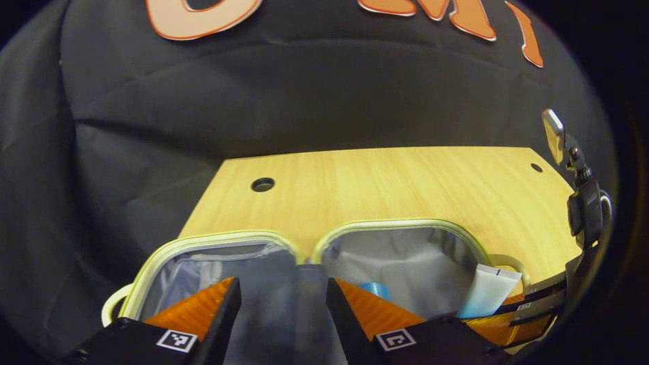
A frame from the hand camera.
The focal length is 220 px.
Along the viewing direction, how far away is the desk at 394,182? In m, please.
0.501 meters.

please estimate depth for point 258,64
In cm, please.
39.1 centimeters.

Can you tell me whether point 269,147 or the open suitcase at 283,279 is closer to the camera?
The open suitcase at 283,279.

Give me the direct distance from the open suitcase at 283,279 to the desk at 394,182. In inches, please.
14.0 inches.

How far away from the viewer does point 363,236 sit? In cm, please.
30.0 centimeters.

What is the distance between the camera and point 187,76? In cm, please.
37.0 centimeters.

